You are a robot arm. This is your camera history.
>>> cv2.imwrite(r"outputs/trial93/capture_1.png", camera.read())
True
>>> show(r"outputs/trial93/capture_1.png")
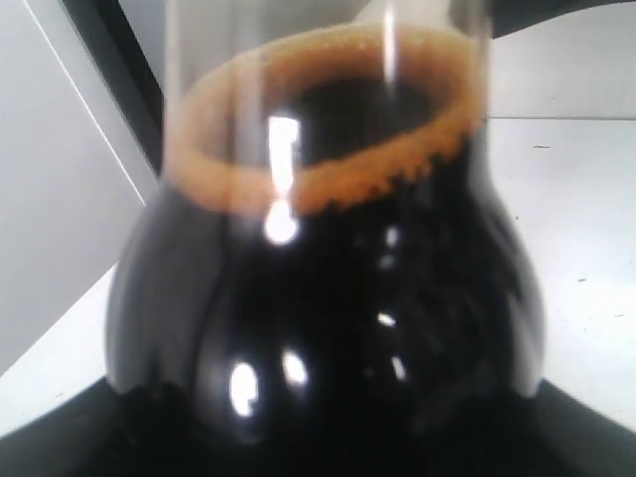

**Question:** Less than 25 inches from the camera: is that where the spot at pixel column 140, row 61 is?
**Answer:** no

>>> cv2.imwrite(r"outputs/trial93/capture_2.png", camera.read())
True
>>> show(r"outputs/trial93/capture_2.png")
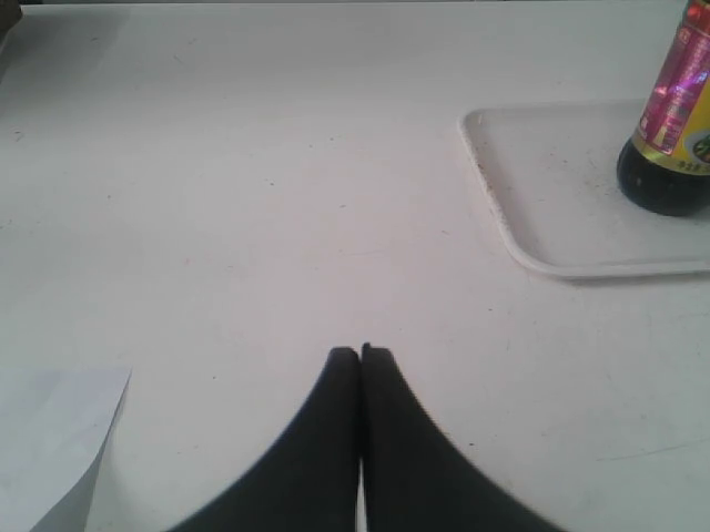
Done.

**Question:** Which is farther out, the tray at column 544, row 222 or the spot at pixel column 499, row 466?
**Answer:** the tray at column 544, row 222

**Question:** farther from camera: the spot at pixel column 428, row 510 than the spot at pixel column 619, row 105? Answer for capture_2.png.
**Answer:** no

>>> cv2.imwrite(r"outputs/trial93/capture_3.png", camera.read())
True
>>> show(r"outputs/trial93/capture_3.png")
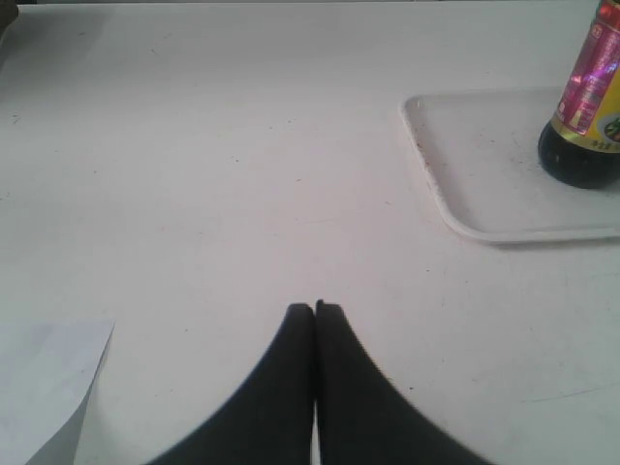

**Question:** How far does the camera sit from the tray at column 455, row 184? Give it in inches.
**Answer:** 14.8 inches

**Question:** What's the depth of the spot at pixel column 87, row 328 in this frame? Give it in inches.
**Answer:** 10.9 inches

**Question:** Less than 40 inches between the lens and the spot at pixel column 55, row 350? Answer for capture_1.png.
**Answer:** yes

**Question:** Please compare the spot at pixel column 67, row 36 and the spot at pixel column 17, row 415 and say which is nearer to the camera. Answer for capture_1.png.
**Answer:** the spot at pixel column 17, row 415

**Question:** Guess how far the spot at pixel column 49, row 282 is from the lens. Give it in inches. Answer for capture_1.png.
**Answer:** 34.7 inches

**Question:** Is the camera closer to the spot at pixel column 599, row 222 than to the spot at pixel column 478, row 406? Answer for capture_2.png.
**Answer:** no

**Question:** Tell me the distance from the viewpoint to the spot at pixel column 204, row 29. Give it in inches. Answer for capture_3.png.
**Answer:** 23.3 inches

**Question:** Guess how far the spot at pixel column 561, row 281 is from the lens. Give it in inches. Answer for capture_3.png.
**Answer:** 12.0 inches

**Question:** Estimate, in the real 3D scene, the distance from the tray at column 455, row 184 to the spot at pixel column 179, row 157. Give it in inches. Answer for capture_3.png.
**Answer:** 8.9 inches

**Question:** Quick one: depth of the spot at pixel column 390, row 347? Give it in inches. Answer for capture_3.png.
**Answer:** 10.6 inches

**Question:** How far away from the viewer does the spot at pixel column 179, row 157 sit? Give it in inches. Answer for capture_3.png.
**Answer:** 15.9 inches

